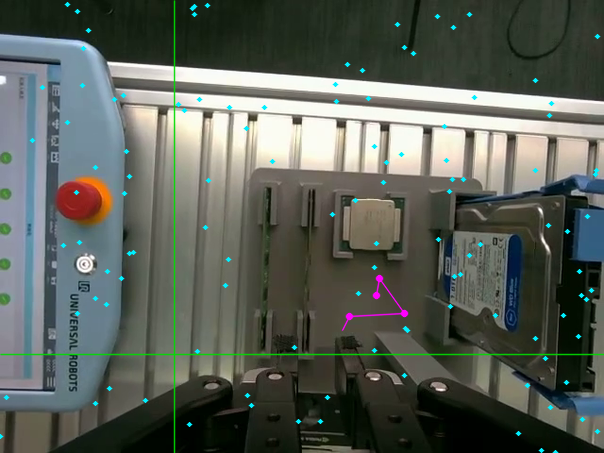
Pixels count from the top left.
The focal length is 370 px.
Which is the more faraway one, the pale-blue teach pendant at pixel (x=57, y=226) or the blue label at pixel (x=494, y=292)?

pale-blue teach pendant

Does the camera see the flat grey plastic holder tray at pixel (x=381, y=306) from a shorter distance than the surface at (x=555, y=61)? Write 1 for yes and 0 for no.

1

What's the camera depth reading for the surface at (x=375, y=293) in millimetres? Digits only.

332

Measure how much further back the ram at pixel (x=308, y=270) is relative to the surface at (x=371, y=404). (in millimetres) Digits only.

234

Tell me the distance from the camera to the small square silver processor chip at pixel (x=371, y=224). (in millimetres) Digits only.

317

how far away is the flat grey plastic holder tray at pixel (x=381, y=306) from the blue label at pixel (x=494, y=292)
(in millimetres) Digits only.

111

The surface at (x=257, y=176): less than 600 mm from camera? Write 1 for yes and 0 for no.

1

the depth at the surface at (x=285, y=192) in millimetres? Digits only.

327

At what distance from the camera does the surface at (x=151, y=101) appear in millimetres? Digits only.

326

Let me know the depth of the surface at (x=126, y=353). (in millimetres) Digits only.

330

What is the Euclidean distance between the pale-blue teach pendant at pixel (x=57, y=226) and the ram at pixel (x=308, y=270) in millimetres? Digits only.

205

